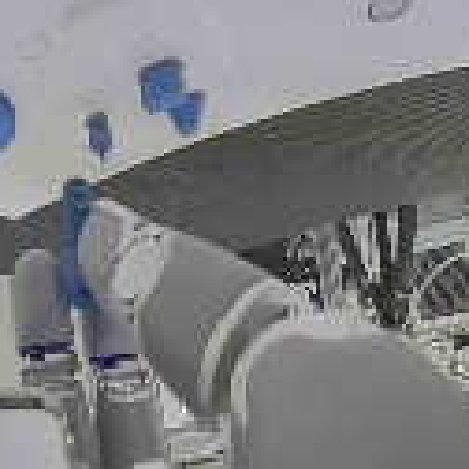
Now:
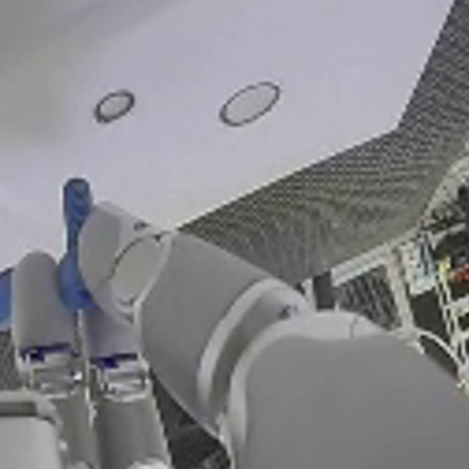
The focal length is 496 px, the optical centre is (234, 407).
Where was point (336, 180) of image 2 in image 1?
[440, 100]
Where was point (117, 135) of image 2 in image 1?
[304, 5]
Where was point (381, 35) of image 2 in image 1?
out of view
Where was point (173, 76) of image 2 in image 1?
out of view
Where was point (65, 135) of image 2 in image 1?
out of view
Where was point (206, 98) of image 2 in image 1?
out of view
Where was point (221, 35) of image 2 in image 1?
out of view
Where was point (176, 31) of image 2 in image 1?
out of view
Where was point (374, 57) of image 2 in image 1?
out of view
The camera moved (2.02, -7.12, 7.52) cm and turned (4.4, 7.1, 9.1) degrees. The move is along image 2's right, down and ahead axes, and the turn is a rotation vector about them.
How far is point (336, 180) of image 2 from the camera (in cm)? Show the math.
In image 1: (440, 100)
Lens distortion: too large to triangulate
Depth: about 30.3 cm
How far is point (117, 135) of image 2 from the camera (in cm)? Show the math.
In image 1: (304, 5)
Lens distortion: too large to triangulate
Depth: about 14.6 cm
